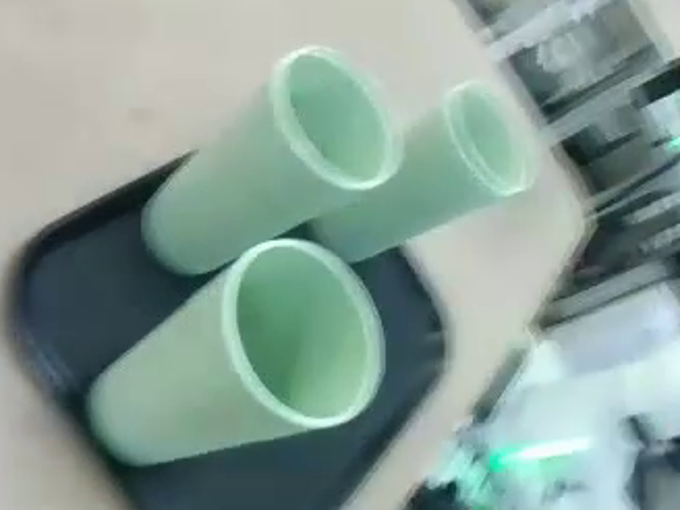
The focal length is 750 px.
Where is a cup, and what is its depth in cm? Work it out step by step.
Position in the image: (177, 392)
Opposite edges: (184, 305), (292, 434)
Size in the image = sqrt((292 - 184)^2 + (434 - 305)^2) = 168 px
True size ≈ 7.5 cm
Distance from the camera = focal length * true size / size in the image = 750 * 7.5 / 168 = 33.5 cm
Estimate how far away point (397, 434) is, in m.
0.569
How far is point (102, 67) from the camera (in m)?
0.490
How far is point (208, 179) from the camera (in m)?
0.430
